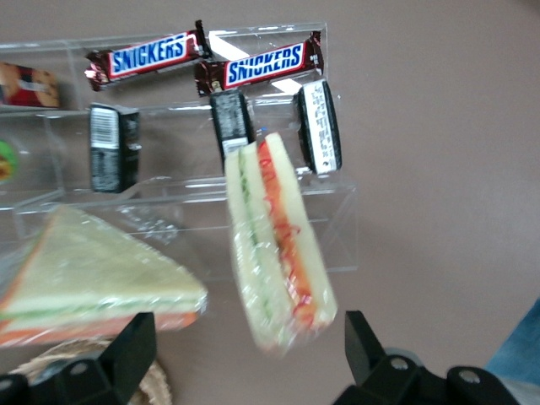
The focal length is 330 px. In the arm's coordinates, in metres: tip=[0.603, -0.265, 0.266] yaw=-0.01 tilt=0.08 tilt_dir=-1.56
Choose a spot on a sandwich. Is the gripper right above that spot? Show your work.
Sandwich: at (274, 245)
Spot straight below the gripper: (257, 275)
Error right in the image: about 0.010 m
Error up in the image: about 0.014 m
Image right, in the arm's axes = (cos(yaw), sin(yaw)) = (cos(-0.01), sin(-0.01)) = (1.000, -0.010)
Image up, in the arm's axes = (-sin(yaw), cos(yaw)) = (0.010, 1.000)
Move = error right * image right + error up * image up = 0.010 * (1.000, -0.010) + 0.014 * (0.010, 1.000) = (0.010, 0.014) m
Goal = tip + move = (0.603, -0.265) + (0.010, 0.014) = (0.613, -0.251) m
Length of the move = sqrt(0.010^2 + 0.014^2) = 0.017 m
Lined up (within 0.02 m)? 0.017 < 0.02, so yes
